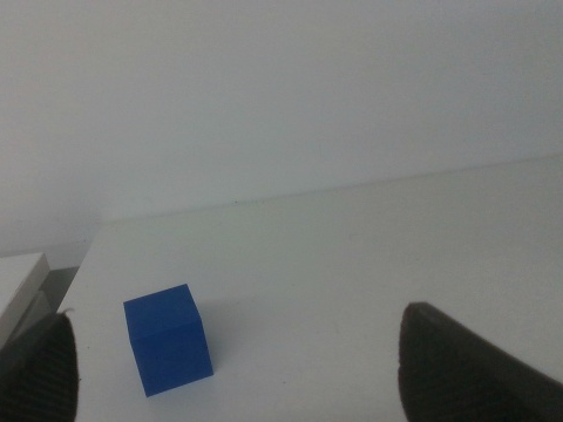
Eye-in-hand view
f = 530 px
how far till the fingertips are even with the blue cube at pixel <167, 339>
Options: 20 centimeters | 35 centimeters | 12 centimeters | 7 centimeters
20 centimeters
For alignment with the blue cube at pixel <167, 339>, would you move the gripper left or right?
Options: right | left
left
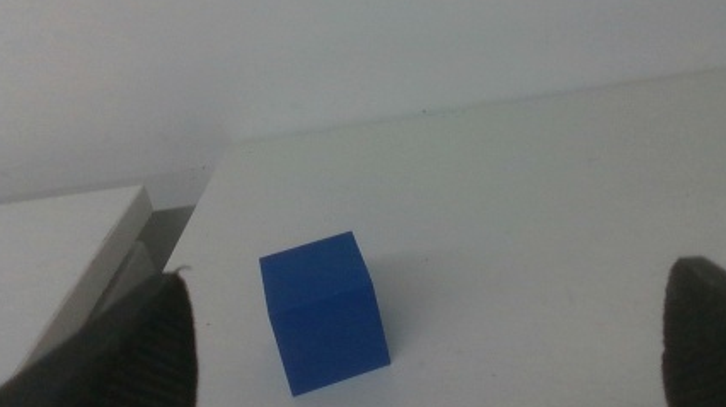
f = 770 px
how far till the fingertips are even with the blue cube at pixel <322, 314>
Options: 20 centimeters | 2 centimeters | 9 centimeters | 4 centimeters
20 centimeters
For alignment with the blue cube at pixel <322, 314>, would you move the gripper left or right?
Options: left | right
left
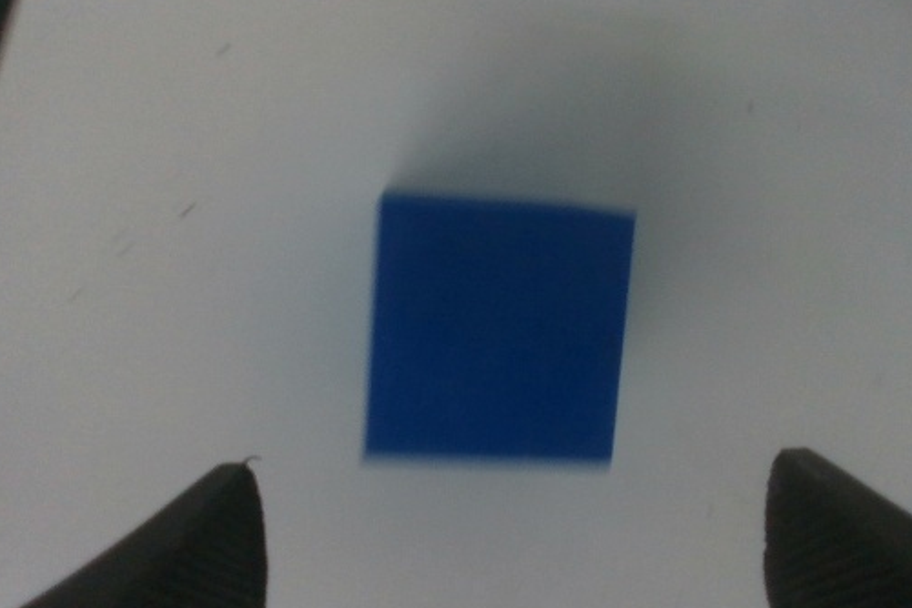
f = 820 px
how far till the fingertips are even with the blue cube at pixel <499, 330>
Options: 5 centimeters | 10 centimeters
5 centimeters
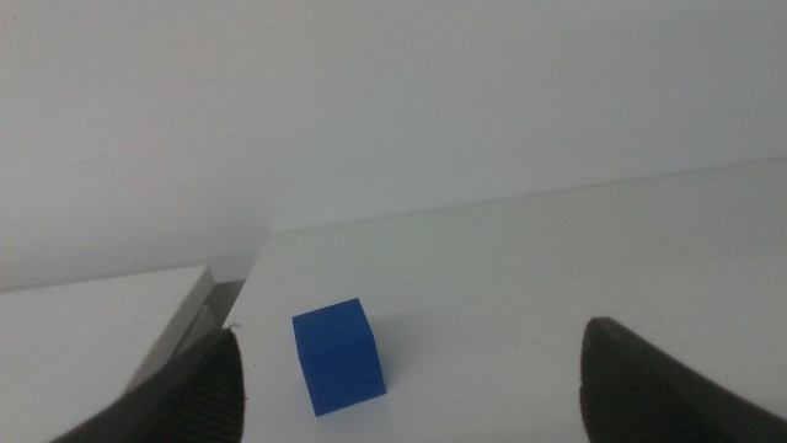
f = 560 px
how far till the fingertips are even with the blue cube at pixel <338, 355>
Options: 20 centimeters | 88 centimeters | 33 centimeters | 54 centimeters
20 centimeters
